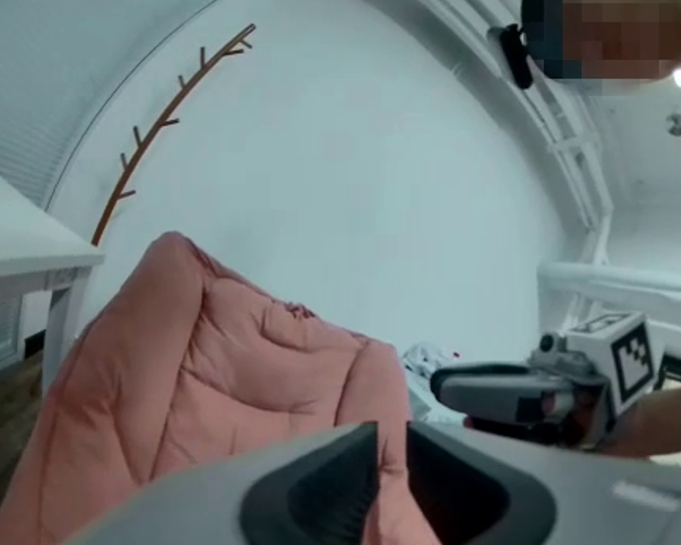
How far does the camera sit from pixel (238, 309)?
0.44 metres
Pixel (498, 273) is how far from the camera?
1.52 metres
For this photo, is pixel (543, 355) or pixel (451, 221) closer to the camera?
pixel (543, 355)
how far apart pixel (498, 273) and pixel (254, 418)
1.76 metres
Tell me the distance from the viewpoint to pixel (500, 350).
1.59 metres
